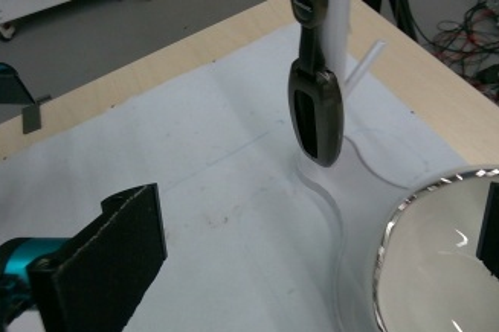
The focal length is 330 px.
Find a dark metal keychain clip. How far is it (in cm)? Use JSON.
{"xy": [313, 84], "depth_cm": 20.0}
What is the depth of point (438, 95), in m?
0.36
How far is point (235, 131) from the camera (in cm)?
34.0
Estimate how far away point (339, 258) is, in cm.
25.5
